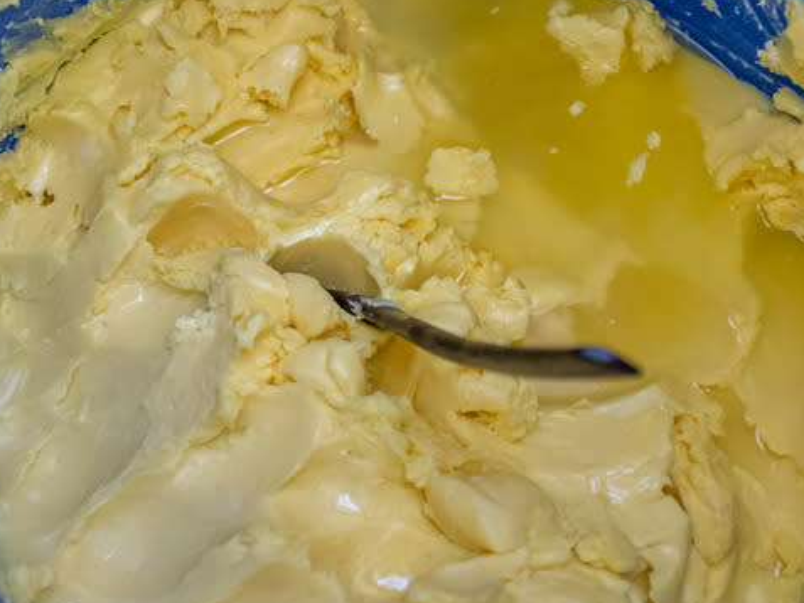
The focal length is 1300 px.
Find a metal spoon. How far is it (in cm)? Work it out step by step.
Location: (428, 336)
Opposite edges: (270, 258), (637, 373)
Apparent size = sqrt((637 - 270)^2 + (373 - 258)^2) = 385 px
Physical size ≈ 14.0 cm
Depth = focal length * physical size / apparent size = 1300 * 14.0 / 385 = 47.3 cm
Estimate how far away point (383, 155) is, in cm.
57.0
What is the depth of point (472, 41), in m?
0.602
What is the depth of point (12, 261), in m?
0.534
